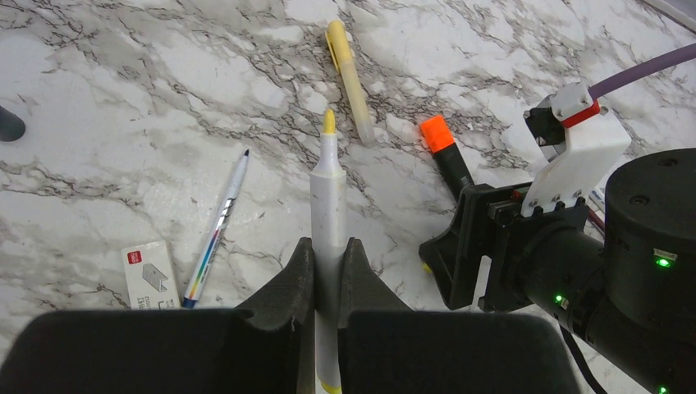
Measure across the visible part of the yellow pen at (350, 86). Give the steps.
True size ≈ 11.7 cm
Edges: (332, 22), (367, 142)
Size in the image = √((367 − 332)² + (142 − 22)²) = 125 px
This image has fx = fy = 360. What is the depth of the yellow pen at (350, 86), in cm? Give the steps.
Distance = focal length × true size / size in the image = 360 × 11.7 / 125 = 33.7 cm
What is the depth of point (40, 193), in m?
0.256
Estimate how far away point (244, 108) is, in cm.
31.2
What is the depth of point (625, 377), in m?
0.403
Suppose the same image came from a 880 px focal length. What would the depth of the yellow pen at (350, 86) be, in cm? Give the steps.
Distance = focal length × true size / size in the image = 880 × 11.7 / 125 = 82.4 cm
